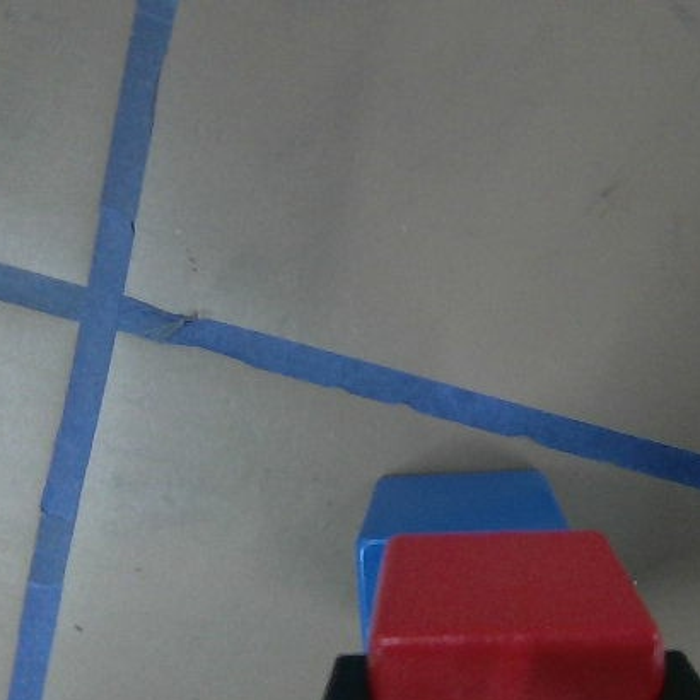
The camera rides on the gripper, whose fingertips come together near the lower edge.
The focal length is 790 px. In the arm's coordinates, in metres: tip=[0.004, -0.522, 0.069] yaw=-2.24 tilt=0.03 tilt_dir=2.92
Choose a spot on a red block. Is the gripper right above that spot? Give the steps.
Red block: at (516, 644)
Spot straight below the gripper: (507, 695)
Error right in the picture: about 0.000 m
Error up in the picture: about 0.021 m
Picture right, in the arm's axes = (cos(yaw), sin(yaw)) = (cos(-2.24), sin(-2.24)) = (-0.620, -0.784)
Picture up, in the arm's axes = (-sin(yaw), cos(yaw)) = (0.784, -0.620)
Move = error right * picture right + error up * picture up = 0.000 * (-0.620, -0.784) + 0.021 * (0.784, -0.620) = (0.016, -0.013) m
Goal = tip + move = (0.004, -0.522) + (0.016, -0.013) = (0.020, -0.535) m
Length of the move = sqrt(0.016^2 + (-0.013)^2) = 0.021 m
Lined up (within 0.02 m)? 0.021 >= 0.02, so no
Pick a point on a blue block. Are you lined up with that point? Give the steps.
Blue block: at (451, 502)
Spot straight below the gripper: (507, 695)
Error right in the picture: about -0.010 m
Error up in the picture: about 0.029 m
Picture right, in the arm's axes = (cos(yaw), sin(yaw)) = (cos(-2.24), sin(-2.24)) = (-0.620, -0.784)
Picture up, in the arm's axes = (-sin(yaw), cos(yaw)) = (0.784, -0.620)
Move = error right * picture right + error up * picture up = -0.010 * (-0.620, -0.784) + 0.029 * (0.784, -0.620) = (0.029, -0.010) m
Goal = tip + move = (0.004, -0.522) + (0.029, -0.010) = (0.033, -0.532) m
Length of the move = sqrt(0.029^2 + (-0.010)^2) = 0.031 m
Lined up (within 0.02 m)? 0.031 >= 0.02, so no
